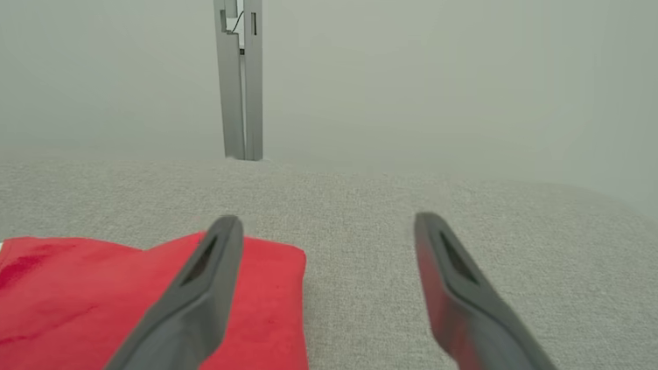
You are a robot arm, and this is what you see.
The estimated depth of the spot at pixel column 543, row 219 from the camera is 43.6 centimeters.
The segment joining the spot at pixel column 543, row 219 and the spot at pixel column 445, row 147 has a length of 38.6 centimeters.
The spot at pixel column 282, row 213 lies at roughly 39.4 centimeters from the camera.
